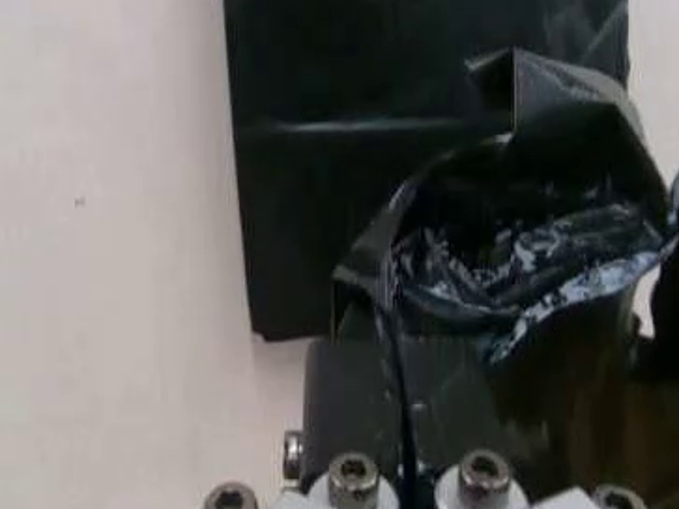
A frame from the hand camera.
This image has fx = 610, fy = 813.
Input: distance from camera to the spot at pixel (204, 281), in mm?
Output: 459mm
Input: distance from camera to the spot at pixel (206, 167), in mm?
Output: 437mm
Input: distance from camera to the spot at pixel (30, 485), in mm?
Output: 462mm
Input: distance from camera to the spot at pixel (141, 55), in mm?
Output: 407mm
Input: distance from camera to the spot at pixel (105, 384), in mm?
Output: 458mm
Input: distance from camera to the spot at pixel (646, 87), in mm?
Output: 519mm
Input: Are the camera and the spot at pixel (141, 137) more than 640mm apart? Write 1 for yes and 0 for no.
Output: 0
